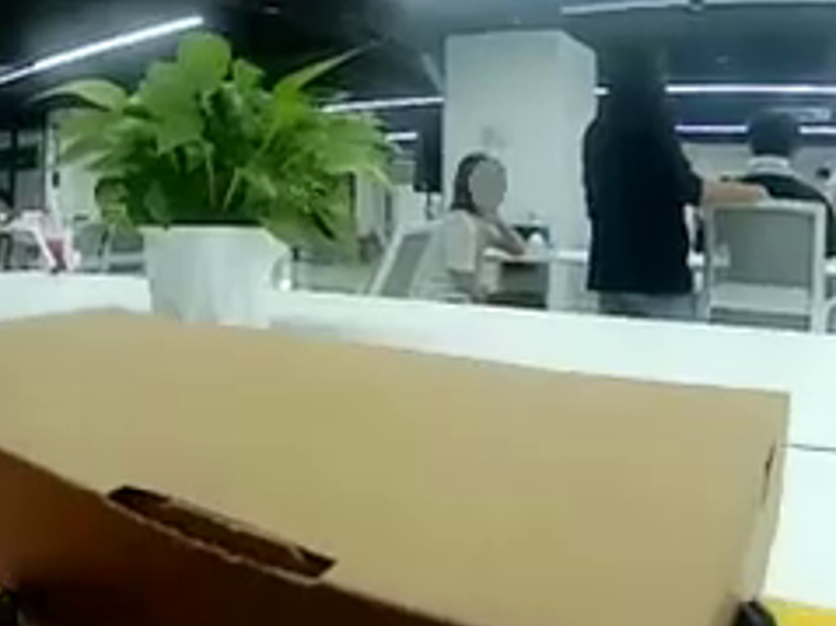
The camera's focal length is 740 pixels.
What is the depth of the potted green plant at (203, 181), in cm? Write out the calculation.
Physical size ≈ 26.7 cm
Endpoints: (121, 225), (335, 113)
Size in pixels = √((335 - 121)² + (225 - 113)²) = 242 px
Distance = focal length · physical size / size in pixels = 740 · 26.7 / 242 = 81.6 cm
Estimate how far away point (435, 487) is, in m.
0.114
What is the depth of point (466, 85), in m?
4.952
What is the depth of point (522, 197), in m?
4.797
